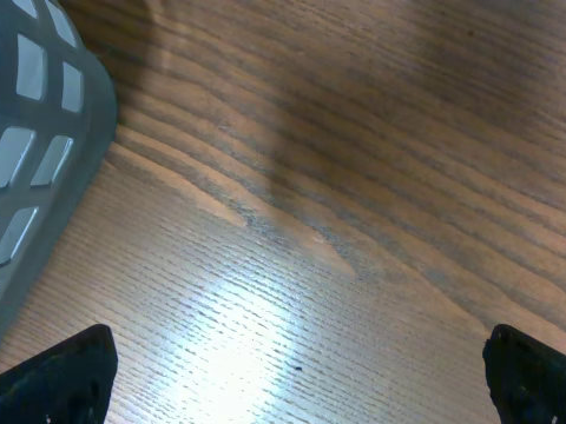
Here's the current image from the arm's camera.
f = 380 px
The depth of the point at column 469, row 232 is 18.4cm.
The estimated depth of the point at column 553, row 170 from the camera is 17.7cm.
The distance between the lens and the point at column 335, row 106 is 19.0cm.
